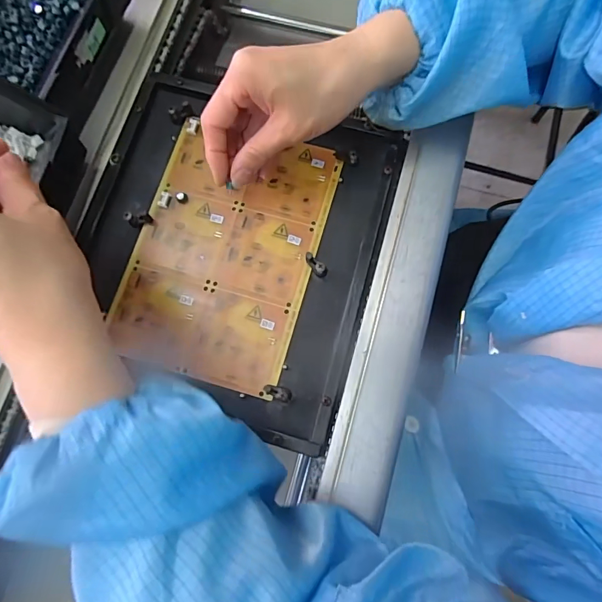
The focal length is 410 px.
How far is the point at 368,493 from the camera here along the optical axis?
0.913 ft

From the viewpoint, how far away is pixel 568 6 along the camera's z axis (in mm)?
271

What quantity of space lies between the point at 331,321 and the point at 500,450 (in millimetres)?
141

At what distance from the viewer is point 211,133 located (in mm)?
285

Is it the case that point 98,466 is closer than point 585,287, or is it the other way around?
point 98,466

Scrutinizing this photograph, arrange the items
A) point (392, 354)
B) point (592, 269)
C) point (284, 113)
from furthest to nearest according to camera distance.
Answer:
point (392, 354) → point (284, 113) → point (592, 269)

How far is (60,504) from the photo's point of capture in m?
0.160

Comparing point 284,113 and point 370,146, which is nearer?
point 284,113

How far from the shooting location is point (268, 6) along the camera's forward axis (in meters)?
0.526

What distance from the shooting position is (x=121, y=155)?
0.346 meters

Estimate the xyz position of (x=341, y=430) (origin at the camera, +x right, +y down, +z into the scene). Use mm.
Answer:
(30, 94, 296)

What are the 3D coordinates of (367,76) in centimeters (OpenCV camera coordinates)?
(4.3, -14.6, 26.5)

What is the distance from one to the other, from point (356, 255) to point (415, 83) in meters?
0.126

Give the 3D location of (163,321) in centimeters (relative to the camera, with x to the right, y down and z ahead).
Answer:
(-10.7, 1.6, 31.9)

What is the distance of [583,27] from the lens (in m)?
0.272

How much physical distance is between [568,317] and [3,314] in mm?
287

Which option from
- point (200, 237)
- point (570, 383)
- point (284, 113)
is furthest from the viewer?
point (200, 237)

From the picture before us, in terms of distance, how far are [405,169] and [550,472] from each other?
241 mm

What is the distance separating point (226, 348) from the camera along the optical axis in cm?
31.4

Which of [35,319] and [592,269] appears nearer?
[35,319]

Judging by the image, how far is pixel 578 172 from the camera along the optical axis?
0.951 ft

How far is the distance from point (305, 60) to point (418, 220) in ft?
0.468

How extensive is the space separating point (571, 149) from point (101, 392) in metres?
0.330
